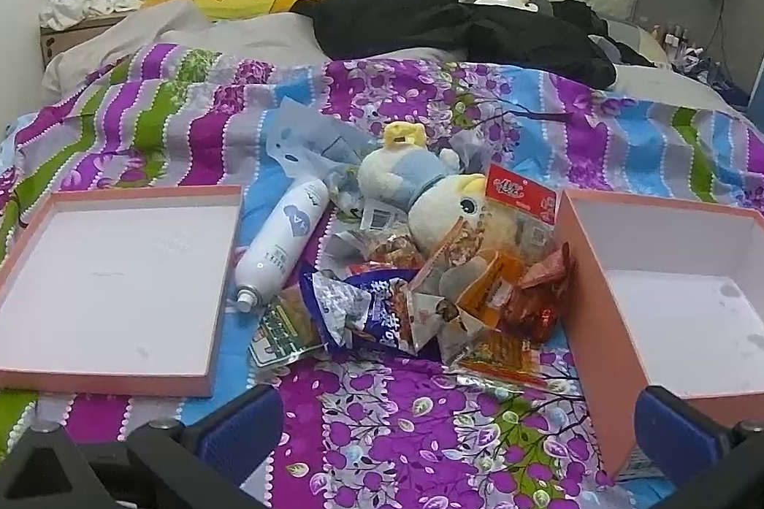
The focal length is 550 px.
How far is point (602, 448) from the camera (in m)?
0.476
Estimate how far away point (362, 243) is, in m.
0.638
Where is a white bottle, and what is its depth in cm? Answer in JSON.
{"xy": [269, 261], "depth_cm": 57.9}
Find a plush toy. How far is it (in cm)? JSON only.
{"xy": [459, 195], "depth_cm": 64.4}
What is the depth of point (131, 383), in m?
0.439
